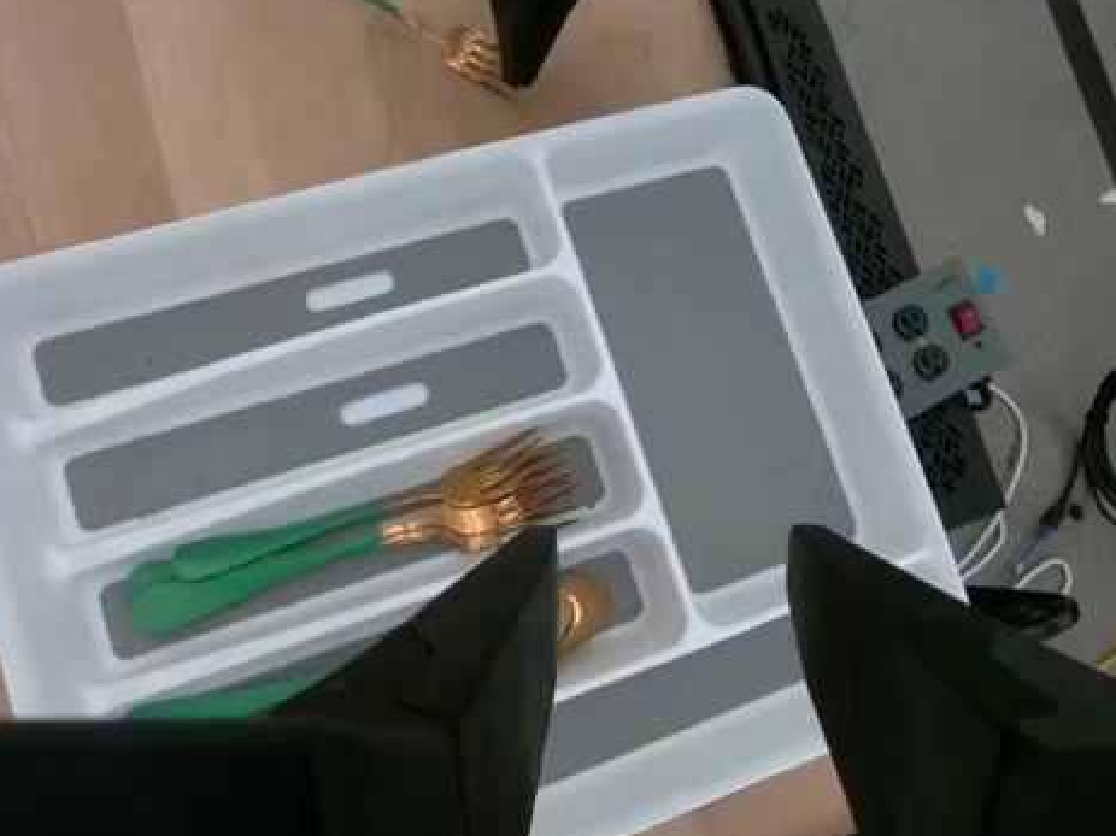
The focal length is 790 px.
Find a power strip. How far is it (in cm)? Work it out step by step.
Position in the image: (938, 324)
Edge pixels: (906, 282), (961, 392)
Apparent span = √((961 - 906)² + (392 - 282)²) = 123 px
True span ≈ 10.9 cm
Depth = focal length · true span / apparent span = 790 · 10.9 / 123 = 70.0 cm
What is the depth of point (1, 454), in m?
0.32
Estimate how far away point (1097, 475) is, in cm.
134.2
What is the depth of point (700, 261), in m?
0.41
